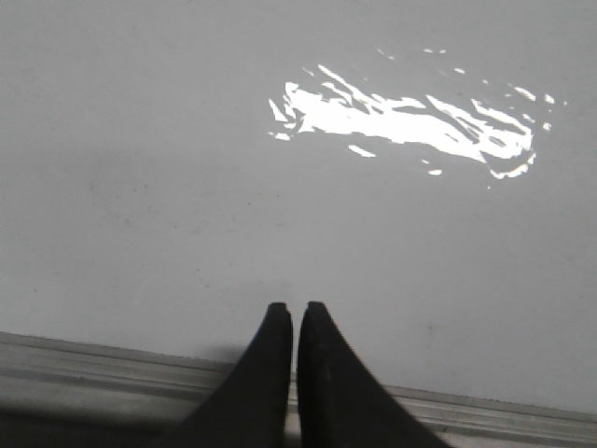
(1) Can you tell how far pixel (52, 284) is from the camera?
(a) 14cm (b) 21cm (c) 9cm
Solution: (a) 14cm
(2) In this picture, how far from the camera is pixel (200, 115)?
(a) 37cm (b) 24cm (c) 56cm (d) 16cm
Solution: (d) 16cm
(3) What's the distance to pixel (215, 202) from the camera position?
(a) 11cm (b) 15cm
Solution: (b) 15cm
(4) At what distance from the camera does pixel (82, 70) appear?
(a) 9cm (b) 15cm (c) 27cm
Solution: (b) 15cm
